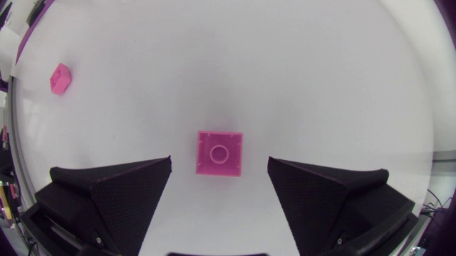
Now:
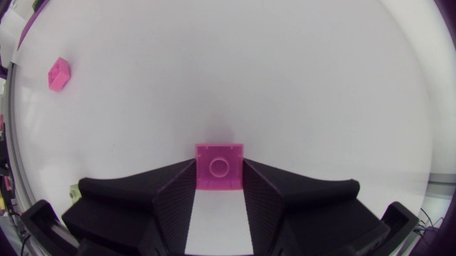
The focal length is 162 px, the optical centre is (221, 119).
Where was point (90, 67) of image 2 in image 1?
[89, 69]
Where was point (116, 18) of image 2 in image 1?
[111, 24]
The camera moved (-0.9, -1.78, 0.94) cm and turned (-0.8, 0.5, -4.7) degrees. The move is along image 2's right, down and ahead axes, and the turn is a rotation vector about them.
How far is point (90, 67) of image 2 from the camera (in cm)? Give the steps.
In image 1: (89, 69)
Lens distortion: too large to triangulate
Estimated depth ≈ 13.4 cm
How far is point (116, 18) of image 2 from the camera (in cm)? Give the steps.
In image 1: (111, 24)
Lens distortion: too large to triangulate
Estimated depth ≈ 14.1 cm
